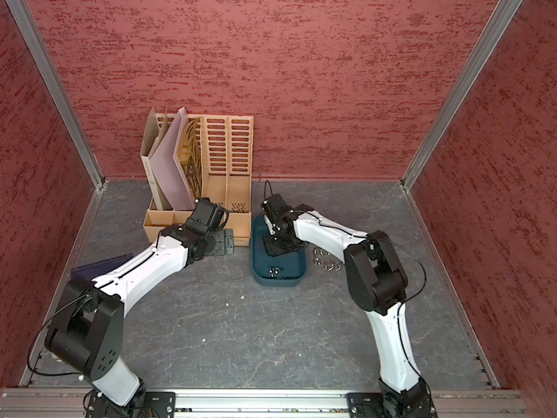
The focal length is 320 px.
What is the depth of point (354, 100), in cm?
101.6
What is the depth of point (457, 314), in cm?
94.8
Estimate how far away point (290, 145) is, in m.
1.148
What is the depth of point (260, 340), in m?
0.860
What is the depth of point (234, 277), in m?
0.980
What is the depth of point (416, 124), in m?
1.087
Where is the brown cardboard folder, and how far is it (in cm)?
(153, 130), 98.5 cm
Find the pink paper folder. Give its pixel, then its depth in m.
(175, 186), 1.024 m
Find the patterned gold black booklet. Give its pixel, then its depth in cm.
(190, 156), 102.9 cm
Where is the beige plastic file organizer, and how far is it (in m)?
(215, 154), 1.174 m
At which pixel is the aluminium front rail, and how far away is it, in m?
(195, 409), 0.773 m
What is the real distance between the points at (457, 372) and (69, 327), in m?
0.903
